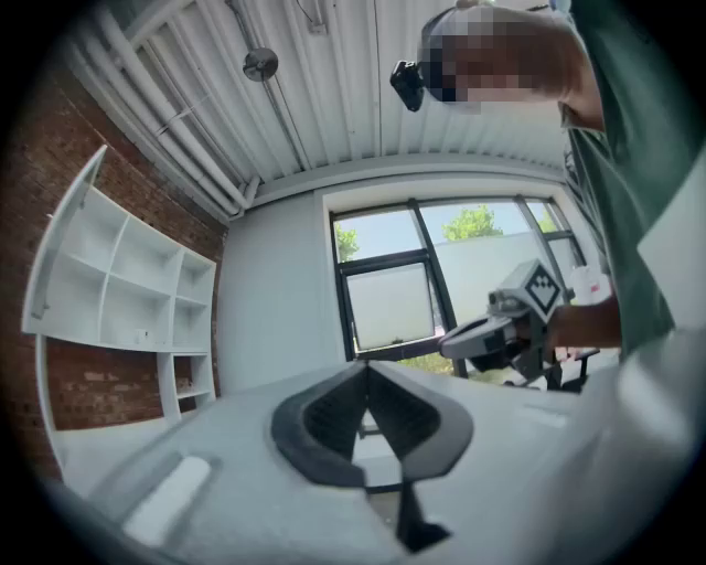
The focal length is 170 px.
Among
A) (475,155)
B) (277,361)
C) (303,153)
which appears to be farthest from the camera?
(475,155)

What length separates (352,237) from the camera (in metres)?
1.73

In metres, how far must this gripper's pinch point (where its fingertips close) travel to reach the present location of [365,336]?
1.45

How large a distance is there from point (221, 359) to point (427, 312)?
75.73 inches

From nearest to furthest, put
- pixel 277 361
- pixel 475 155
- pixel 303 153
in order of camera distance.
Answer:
pixel 277 361 → pixel 303 153 → pixel 475 155

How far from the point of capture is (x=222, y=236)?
1.44 m

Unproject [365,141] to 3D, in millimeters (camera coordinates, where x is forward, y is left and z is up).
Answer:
(1334, -47, 1334)

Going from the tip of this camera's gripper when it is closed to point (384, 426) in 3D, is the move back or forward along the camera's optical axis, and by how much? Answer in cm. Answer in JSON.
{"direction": "back", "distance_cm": 2.8}

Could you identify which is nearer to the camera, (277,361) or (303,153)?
(277,361)

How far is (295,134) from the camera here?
1.10m

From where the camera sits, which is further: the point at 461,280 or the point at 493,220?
the point at 493,220

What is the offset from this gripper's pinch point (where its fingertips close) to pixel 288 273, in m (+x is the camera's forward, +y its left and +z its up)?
(1.195, 0.602, 0.112)

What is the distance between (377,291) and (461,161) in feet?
5.54

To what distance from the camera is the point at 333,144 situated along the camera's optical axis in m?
1.31

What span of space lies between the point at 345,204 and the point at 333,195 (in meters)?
0.18

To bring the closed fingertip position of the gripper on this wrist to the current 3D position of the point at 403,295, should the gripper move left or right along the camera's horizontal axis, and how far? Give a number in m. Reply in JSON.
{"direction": "right", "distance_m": 0.398}

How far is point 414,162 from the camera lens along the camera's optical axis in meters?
1.43

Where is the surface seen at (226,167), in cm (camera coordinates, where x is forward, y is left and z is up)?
(119.0, 132.1, 111.6)

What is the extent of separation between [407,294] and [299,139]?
1.74 m

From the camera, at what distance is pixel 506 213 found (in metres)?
1.69

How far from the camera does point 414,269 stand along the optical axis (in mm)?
1622

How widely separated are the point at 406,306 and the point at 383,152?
1.56 metres

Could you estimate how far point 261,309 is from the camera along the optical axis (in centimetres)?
122.8

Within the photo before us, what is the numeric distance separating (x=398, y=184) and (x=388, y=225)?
43.7 cm

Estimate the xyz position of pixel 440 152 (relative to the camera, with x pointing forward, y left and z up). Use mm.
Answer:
(1467, -878, 1403)

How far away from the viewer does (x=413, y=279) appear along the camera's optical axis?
5.238ft

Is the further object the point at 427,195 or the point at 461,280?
the point at 427,195
